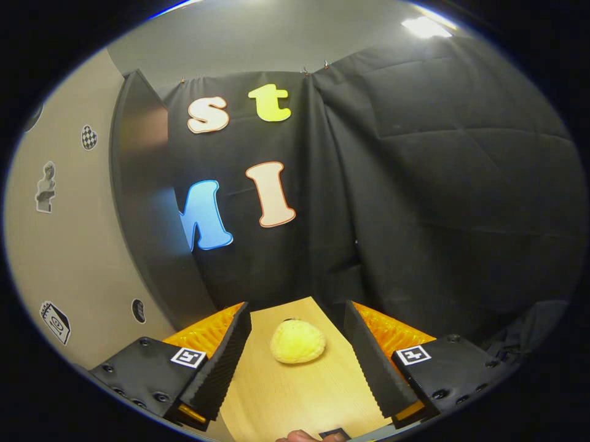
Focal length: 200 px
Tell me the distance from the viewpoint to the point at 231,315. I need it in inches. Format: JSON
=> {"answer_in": 4.8}
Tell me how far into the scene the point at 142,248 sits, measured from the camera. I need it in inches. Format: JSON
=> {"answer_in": 10.5}
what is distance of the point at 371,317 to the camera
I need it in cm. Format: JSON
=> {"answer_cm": 11.2}
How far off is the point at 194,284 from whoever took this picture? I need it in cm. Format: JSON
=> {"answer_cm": 48.7}
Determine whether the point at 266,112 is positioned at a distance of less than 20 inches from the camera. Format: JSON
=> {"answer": false}
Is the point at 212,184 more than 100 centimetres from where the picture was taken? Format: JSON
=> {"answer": false}
